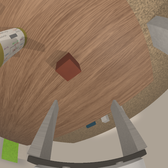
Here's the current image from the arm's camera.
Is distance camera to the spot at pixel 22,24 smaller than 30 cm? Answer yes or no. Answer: Yes.
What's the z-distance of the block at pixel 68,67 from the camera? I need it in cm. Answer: 18.9
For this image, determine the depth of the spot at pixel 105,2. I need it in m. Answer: 0.134
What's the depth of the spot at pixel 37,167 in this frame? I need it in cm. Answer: 2.9
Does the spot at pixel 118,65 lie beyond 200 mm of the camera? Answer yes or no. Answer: Yes.
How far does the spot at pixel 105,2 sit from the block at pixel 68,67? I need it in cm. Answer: 19.0
